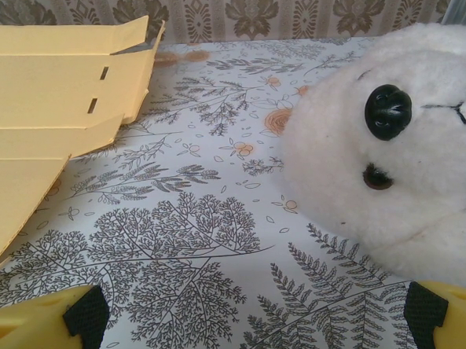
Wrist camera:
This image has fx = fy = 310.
Operator: In the direction the gripper is pointing, how far off is the small slit at (95, 99) in cm? A rough figure will do.
Robot: approx. 23 centimetres
Operator: would 9 centimetres of forward travel leave the gripper short of the white plush dog at (391, 141)
Write 1 for yes and 0 for no.
Robot: 0
Operator: Which side would I find the white plush dog at (391, 141) on relative to my fingers, left or right?
Robot: right
Operator: From what the wrist cam shows, up or down to be dead-on the small slit at (95, 99)?
Robot: up
Operator: Where's the small slit at (95, 99) relative to the claw, left or right?
Robot: left
